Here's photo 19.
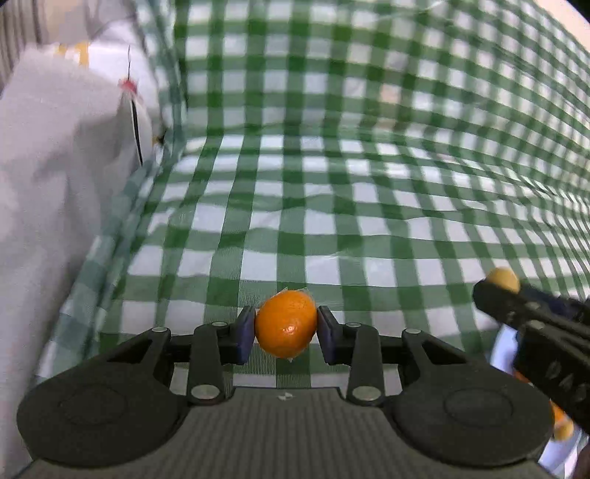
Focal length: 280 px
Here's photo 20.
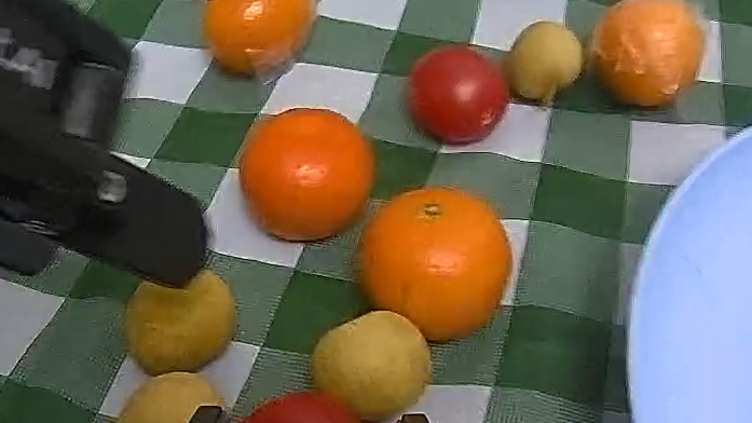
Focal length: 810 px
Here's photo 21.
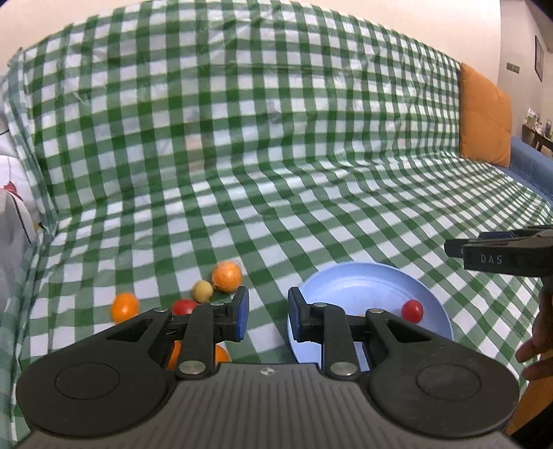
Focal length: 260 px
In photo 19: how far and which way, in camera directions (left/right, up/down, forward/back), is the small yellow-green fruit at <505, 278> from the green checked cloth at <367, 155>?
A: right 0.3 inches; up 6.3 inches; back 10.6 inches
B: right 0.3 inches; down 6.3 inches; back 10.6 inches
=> B
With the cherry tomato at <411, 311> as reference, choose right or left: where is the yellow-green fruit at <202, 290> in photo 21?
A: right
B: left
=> B
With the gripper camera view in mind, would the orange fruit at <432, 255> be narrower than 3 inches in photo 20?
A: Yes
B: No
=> A
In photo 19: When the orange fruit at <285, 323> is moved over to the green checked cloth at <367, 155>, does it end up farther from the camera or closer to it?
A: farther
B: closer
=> A
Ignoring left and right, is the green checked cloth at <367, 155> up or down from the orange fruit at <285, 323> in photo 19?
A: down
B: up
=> B
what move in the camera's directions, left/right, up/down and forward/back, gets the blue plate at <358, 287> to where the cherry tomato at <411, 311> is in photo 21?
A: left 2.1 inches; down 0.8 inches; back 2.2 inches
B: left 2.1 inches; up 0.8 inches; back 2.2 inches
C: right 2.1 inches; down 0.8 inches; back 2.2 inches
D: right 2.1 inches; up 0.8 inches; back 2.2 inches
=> C
